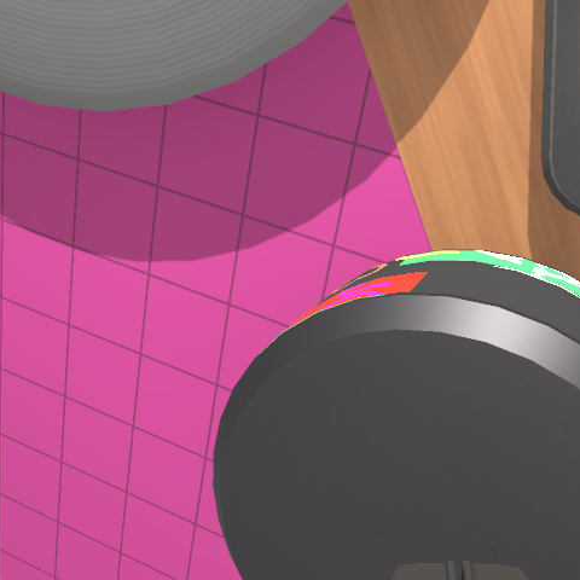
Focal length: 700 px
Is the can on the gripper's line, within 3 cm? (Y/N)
Y
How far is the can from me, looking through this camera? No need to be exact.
Around 10 cm.
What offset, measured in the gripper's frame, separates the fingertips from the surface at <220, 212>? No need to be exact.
I'd say 4 cm to the left, 4 cm up and 7 cm forward.
